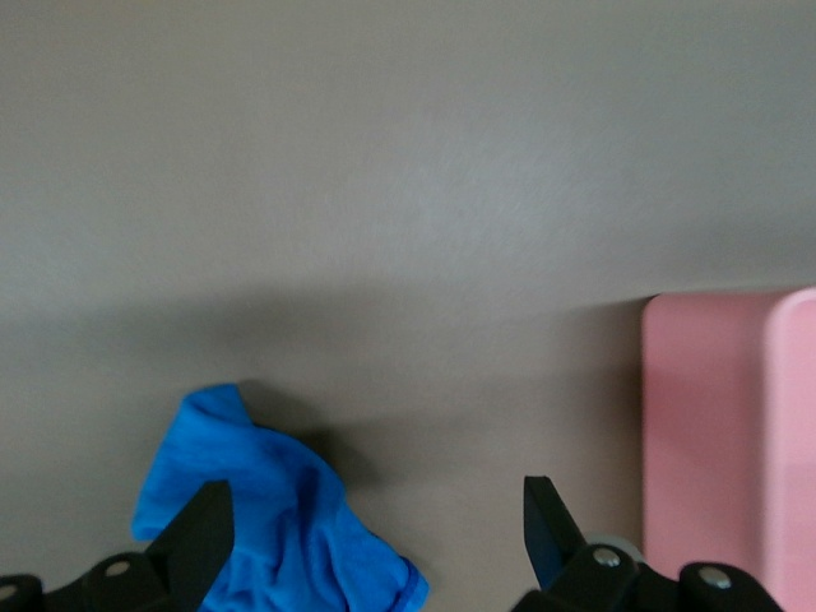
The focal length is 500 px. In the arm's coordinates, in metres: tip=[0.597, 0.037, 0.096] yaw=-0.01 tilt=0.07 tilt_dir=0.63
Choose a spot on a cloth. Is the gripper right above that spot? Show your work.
Cloth: pixel (304, 555)
Spot straight below the gripper: (379, 409)
Error right in the picture: about -0.036 m
Error up in the picture: about -0.059 m
Picture right, in the arm's axes = (cos(yaw), sin(yaw)) = (cos(-0.01), sin(-0.01)) = (1.000, -0.010)
Picture up, in the arm's axes = (-sin(yaw), cos(yaw)) = (0.010, 1.000)
Move = error right * picture right + error up * picture up = -0.036 * (1.000, -0.010) + (-0.059) * (0.010, 1.000) = (-0.037, -0.059) m
Goal = tip + move = (0.597, 0.037) + (-0.037, -0.059) = (0.560, -0.022) m
Distance to move = sqrt((-0.037)^2 + (-0.059)^2) = 0.070 m
Lined up (within 0.02 m)? 0.070 >= 0.02, so no
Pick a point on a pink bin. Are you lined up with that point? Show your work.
Pink bin: pixel (729, 357)
Spot straight below the gripper: (379, 409)
Error right in the picture: about 0.137 m
Error up in the picture: about 0.037 m
Picture right, in the arm's axes = (cos(yaw), sin(yaw)) = (cos(-0.01), sin(-0.01)) = (1.000, -0.010)
Picture up, in the arm's axes = (-sin(yaw), cos(yaw)) = (0.010, 1.000)
Move = error right * picture right + error up * picture up = 0.137 * (1.000, -0.010) + 0.037 * (0.010, 1.000) = (0.137, 0.036) m
Goal = tip + move = (0.597, 0.037) + (0.137, 0.036) = (0.734, 0.073) m
Distance to move = sqrt(0.137^2 + 0.036^2) = 0.142 m
Lined up (within 0.02 m)? 0.142 >= 0.02, so no
